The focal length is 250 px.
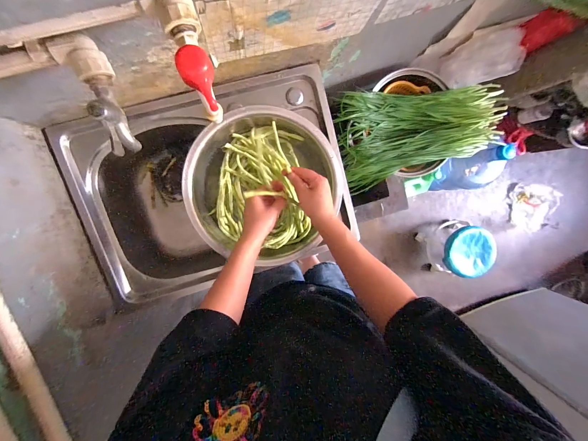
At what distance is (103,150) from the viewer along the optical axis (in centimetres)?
55.1

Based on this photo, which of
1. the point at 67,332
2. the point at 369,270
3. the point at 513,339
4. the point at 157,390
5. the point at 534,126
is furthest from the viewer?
the point at 513,339

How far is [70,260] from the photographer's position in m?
0.483

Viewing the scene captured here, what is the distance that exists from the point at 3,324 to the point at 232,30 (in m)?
0.519

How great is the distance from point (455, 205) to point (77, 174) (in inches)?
65.59

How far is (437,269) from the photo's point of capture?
1392mm

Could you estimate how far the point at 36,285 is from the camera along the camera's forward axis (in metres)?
0.400

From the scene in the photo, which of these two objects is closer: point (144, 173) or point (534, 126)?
point (144, 173)

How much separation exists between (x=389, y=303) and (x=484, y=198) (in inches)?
59.12

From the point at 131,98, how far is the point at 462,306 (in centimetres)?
192.2

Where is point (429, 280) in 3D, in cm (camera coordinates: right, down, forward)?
(79.3, 35.0, 144.6)

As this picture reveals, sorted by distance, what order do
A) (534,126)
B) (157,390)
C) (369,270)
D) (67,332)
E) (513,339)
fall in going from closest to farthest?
(157,390) < (369,270) < (67,332) < (534,126) < (513,339)

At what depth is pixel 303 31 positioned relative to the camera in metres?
0.430

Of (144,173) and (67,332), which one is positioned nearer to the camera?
(67,332)

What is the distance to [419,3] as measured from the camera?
1.468 feet

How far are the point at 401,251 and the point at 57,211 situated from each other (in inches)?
55.71

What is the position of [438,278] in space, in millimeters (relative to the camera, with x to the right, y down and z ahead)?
(851, 342, 1455)

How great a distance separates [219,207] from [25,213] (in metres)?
0.324

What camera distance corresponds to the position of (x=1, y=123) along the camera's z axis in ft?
1.420

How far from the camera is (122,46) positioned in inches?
13.60

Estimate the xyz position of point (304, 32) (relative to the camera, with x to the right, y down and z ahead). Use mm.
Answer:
(18, -330, 433)

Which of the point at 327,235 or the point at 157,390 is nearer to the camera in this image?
the point at 157,390

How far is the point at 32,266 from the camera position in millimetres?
402
